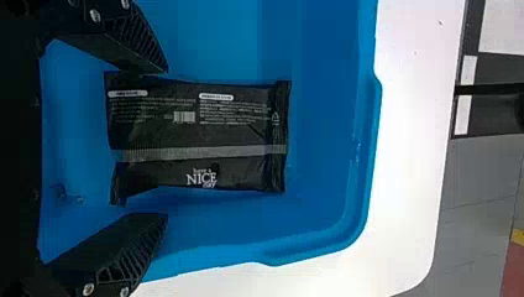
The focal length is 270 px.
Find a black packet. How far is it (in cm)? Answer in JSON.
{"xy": [197, 133], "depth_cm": 18.8}
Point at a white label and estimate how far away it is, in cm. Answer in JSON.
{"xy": [219, 97], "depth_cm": 19.0}
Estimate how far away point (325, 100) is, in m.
0.206
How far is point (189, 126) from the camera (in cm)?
18.6
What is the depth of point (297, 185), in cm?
23.8
